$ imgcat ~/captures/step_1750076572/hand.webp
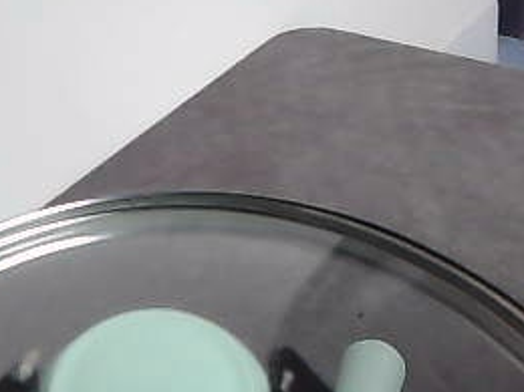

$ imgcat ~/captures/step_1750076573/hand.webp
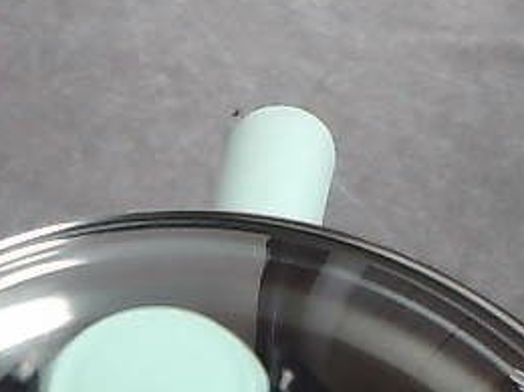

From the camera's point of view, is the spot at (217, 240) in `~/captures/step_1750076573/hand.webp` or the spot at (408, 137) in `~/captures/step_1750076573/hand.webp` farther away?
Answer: spot at (408, 137) in `~/captures/step_1750076573/hand.webp`
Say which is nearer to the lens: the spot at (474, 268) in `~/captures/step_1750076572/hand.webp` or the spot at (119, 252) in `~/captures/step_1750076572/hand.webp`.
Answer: spot at (119, 252) in `~/captures/step_1750076572/hand.webp`
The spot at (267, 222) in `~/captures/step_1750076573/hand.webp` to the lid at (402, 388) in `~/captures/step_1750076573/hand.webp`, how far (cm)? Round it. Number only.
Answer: 4
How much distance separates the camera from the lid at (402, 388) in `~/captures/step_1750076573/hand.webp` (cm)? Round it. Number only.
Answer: 17
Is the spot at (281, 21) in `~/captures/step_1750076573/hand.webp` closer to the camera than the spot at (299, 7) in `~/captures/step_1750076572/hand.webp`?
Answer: Yes.
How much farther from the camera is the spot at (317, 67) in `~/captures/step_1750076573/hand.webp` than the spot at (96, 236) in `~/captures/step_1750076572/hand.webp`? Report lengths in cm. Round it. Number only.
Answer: 32
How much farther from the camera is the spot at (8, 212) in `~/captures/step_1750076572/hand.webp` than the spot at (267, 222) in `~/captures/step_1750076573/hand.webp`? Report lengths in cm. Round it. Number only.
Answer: 56
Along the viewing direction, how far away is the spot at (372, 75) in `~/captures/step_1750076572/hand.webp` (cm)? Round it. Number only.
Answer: 94
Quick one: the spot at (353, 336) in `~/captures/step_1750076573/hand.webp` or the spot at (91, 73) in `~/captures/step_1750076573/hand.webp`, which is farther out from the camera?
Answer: spot at (91, 73) in `~/captures/step_1750076573/hand.webp`
